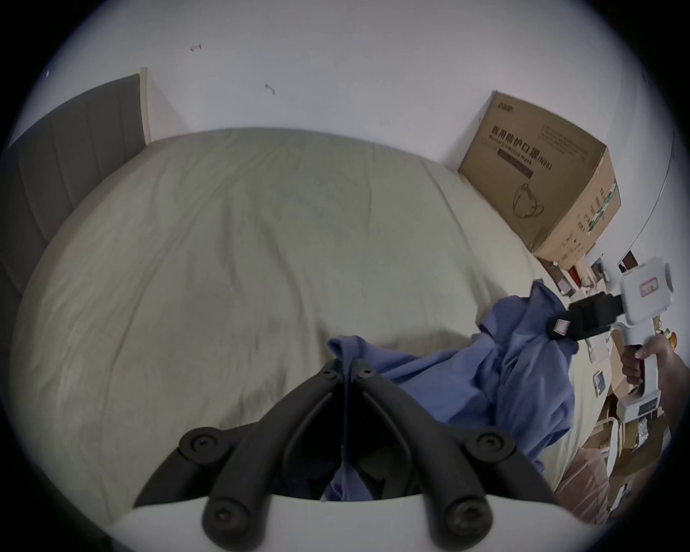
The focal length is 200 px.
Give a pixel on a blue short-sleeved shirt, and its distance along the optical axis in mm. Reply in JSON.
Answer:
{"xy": [495, 378], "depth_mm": 184}

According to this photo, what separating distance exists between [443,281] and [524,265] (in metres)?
0.371

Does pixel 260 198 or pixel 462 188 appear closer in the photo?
pixel 260 198

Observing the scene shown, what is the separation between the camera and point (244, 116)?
0.584m

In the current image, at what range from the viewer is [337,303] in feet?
0.730

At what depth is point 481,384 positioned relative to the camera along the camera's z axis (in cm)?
18.3

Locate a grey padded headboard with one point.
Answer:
(67,159)

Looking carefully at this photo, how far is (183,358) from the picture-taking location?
0.144 meters

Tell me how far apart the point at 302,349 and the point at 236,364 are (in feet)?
0.211

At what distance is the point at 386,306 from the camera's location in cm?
23.5

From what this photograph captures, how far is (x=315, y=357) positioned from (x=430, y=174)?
71.2 cm

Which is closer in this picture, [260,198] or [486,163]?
[260,198]

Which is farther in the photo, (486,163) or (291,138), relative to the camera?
(486,163)

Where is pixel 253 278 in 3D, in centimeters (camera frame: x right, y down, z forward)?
(-10.4, 0.2, 21.7)

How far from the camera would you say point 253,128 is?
60.8cm

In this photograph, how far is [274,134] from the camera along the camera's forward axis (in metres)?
0.572

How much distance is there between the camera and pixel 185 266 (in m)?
0.203

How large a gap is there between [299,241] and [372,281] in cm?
11.0

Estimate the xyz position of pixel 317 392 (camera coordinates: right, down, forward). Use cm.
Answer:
(-1.1, 4.7, 7.4)
